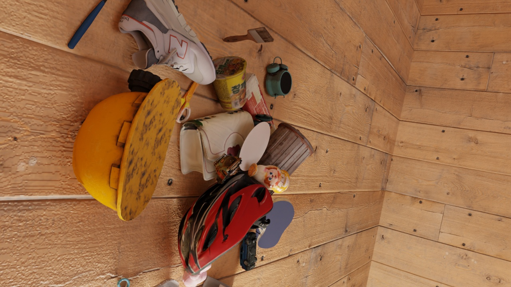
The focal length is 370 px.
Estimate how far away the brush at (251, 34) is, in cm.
87.2
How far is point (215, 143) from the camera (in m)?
0.852
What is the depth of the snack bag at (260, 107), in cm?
105.9
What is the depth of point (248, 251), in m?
1.121
